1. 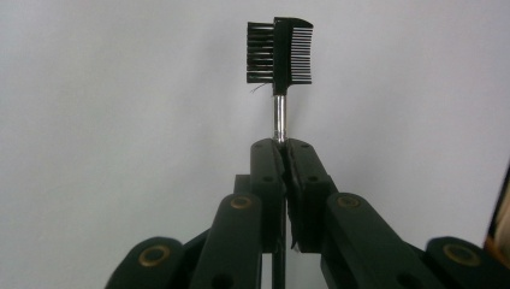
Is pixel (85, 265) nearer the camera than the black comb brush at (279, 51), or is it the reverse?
the black comb brush at (279, 51)

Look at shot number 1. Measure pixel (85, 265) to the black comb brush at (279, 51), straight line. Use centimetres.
~13.4 cm

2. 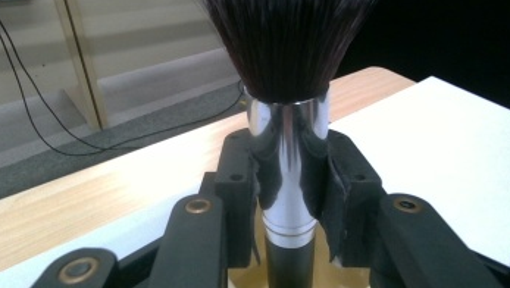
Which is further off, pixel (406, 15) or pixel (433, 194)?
pixel (406, 15)

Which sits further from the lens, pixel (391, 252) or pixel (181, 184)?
pixel (181, 184)

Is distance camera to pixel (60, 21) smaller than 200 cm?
yes

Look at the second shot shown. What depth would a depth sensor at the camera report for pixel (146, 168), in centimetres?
~34.0 cm

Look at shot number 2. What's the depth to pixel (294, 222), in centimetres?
~9.2 cm

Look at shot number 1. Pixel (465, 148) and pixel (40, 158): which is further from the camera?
pixel (465, 148)

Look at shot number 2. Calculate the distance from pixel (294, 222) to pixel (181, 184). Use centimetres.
~24.7 cm

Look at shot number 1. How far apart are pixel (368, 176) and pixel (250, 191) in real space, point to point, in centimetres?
~9.3 cm

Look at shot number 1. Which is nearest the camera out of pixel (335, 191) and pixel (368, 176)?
pixel (335, 191)

